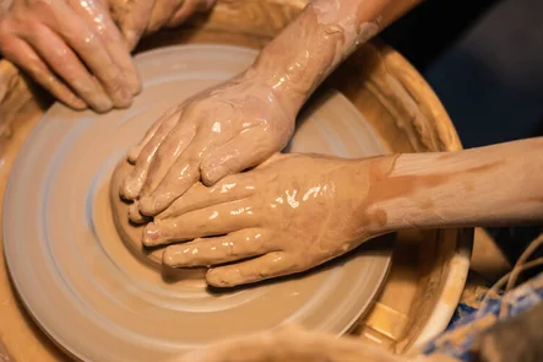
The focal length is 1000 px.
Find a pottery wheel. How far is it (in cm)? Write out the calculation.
Position in the image: (124, 285)
Edges: (6, 237), (385, 241)
Size in the image = sqrt((385 - 6)^2 + (241 - 237)^2) = 379 px
Real size ≈ 29.2 cm
Distance from the camera = focal length * real size / size in the image = 1000 * 29.2 / 379 = 77.0 cm
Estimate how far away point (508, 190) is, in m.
0.653
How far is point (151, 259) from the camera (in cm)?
74.7
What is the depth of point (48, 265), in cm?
77.0
